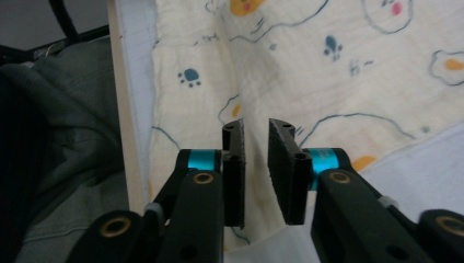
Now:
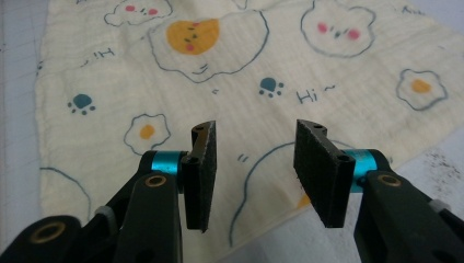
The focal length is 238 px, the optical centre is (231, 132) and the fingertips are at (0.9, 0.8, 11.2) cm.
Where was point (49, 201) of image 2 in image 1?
[154, 154]
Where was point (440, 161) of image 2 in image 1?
out of view
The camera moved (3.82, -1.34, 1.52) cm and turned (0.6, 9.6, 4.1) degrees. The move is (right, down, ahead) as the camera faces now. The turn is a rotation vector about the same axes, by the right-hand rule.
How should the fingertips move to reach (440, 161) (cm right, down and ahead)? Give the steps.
Match in image 1: out of view, so can't triangulate
Depth ≈ 12.9 cm
Right of the camera ≈ 11.5 cm
Down from the camera ≈ 1.6 cm
From the fingertips = (right, down, depth) - fingertips = (11.5, 1.6, 12.9) - (0.9, 0.8, 11.2) = (10.6, 0.8, 1.7) cm
If I closed now, would that point be between the fingertips? no
